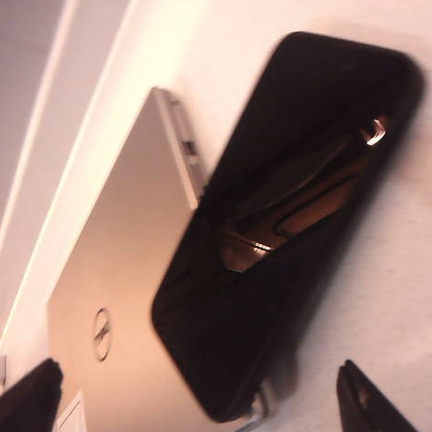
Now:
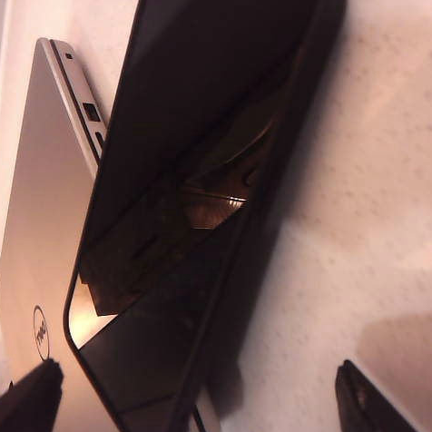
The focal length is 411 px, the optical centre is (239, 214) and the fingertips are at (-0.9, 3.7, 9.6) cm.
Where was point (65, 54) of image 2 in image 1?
[171, 102]
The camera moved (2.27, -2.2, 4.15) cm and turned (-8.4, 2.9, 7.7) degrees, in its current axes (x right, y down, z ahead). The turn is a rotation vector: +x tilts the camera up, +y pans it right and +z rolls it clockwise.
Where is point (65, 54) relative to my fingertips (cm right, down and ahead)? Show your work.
Same point in image 1: (171, 102)
Lens distortion: small
With the camera's turn undone = (171, 102) rotated by (8.4, -2.9, -7.7) degrees = (126, 45)
Disparity in x = 126 - 65 = 61 px
Pixels from centre = 126 - 239 = -113 px
Depth = (focal length · move right - pixels from centre · move ahead) / disparity = (411 · 2.27 - (-113) · 4.15) / 61 = (932.97 - (-468.95)) / 61 = 1401.92 / 61 = 23.0 cm
Right of the camera = (x - centre x) · depth / focal length = (65 - 239) · 23.0 / 411 = -9.7 cm
Down from the camera = (y - centre y) · depth / focal length = (54 - 214) · 23.0 / 411 = -9.0 cm
From the fingertips = (right, down, depth) - fingertips = (-9.7, -9.0, 23.0) - (-0.9, 3.7, 9.6) = (-8.8, -12.7, 13.4) cm
Between the fingers? no
